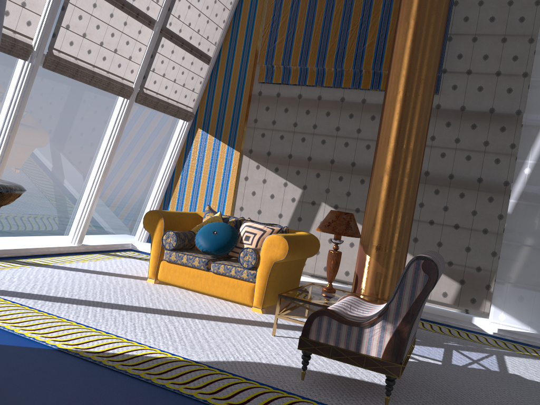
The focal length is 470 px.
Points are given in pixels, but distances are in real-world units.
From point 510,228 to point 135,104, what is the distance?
28.1 meters

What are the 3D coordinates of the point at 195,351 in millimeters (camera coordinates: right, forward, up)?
(-604, 3359, -1034)

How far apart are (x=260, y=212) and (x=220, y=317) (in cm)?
297

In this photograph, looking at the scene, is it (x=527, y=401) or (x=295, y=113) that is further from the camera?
(x=295, y=113)

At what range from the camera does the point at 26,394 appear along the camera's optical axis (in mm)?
2397

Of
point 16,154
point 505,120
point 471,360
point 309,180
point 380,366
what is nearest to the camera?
point 380,366

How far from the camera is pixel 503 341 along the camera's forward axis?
17.1 ft

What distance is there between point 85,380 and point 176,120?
3105 centimetres

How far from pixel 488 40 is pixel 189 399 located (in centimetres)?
568

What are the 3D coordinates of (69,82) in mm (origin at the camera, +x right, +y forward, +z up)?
(-12090, 26897, 7215)

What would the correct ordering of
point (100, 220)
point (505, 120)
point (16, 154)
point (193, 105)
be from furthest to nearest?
1. point (100, 220)
2. point (16, 154)
3. point (193, 105)
4. point (505, 120)

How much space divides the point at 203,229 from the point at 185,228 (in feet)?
1.60

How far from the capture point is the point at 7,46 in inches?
178

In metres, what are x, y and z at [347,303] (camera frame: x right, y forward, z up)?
(0.49, 3.39, -0.70)

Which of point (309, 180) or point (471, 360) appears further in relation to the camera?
point (309, 180)

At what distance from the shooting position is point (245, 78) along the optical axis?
7.28 metres

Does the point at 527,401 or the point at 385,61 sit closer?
the point at 527,401

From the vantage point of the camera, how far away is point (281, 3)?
6.97m

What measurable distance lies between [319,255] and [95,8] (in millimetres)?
4219

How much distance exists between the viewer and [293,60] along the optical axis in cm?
686

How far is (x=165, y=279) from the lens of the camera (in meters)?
5.21

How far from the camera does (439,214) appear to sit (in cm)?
617

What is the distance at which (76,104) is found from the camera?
89.7 feet
